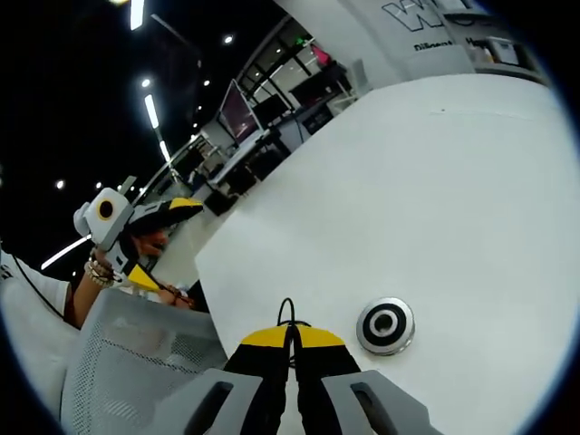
Relative to the camera, pixel x=434, y=358 sits at a depth of 8.0 cm.
Between pixel x=417, y=90 and pixel x=432, y=153, the one lying at greater depth is pixel x=417, y=90.
Comparing how far pixel x=167, y=120 and pixel x=175, y=86 are from the camera, the farther is pixel x=167, y=120.
Pixel x=425, y=127 is at a depth of 26.1 cm.
The distance of pixel x=434, y=358 from pixel x=175, y=86 is about 398.2 cm.
The camera sees pixel x=332, y=173 at a depth of 34.3 cm.
The distance from pixel x=425, y=127 to pixel x=432, y=153 is 11.2 cm.
